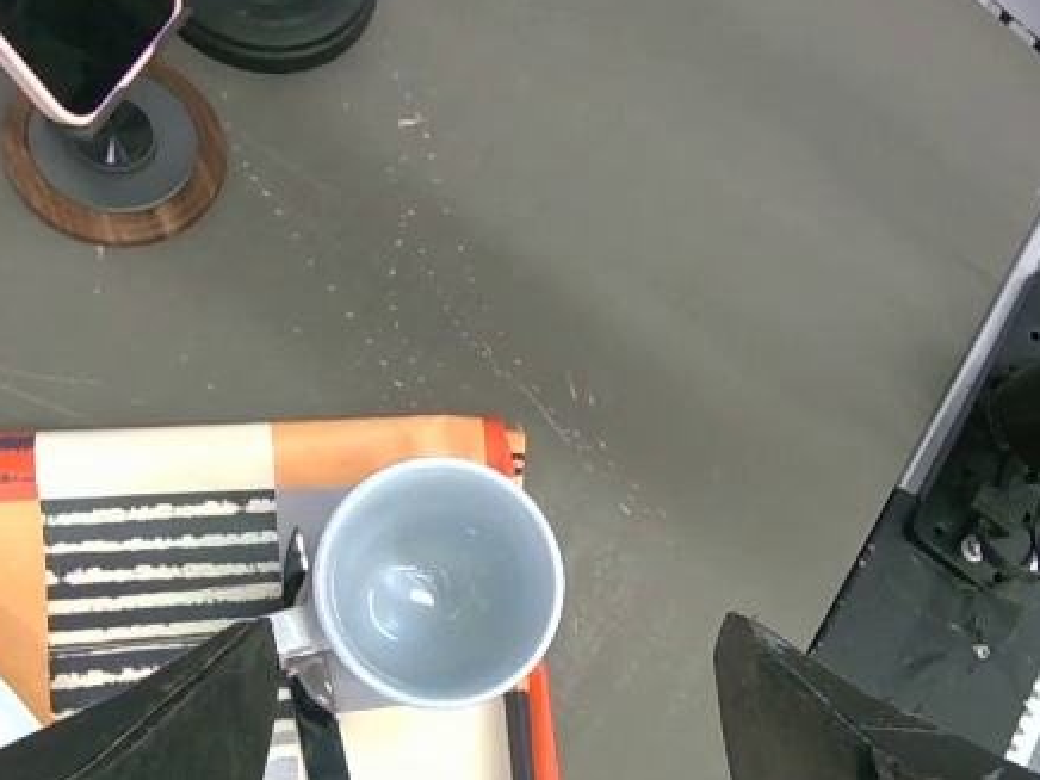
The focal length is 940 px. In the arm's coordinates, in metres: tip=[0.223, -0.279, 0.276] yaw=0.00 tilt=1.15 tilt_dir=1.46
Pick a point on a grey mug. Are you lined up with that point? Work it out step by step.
Grey mug: at (437, 585)
Going straight down, the gripper lands at: (352, 724)
Offset right in the picture: about 0.030 m
Offset up in the picture: about 0.055 m
Picture right, in the arm's axes = (cos(yaw), sin(yaw)) = (cos(0.00), sin(0.00)) = (1.000, 0.000)
Picture up, in the arm's axes = (-sin(yaw), cos(yaw)) = (0.000, 1.000)
Move = offset right * picture right + offset up * picture up = 0.030 * (1.000, 0.000) + 0.055 * (0.000, 1.000) = (0.030, 0.055) m
New position = tip + move = (0.223, -0.279) + (0.030, 0.055) = (0.253, -0.224) m
Distance to move = sqrt(0.030^2 + 0.055^2) = 0.063 m
Lined up (within 0.02 m)? 0.063 >= 0.02, so no
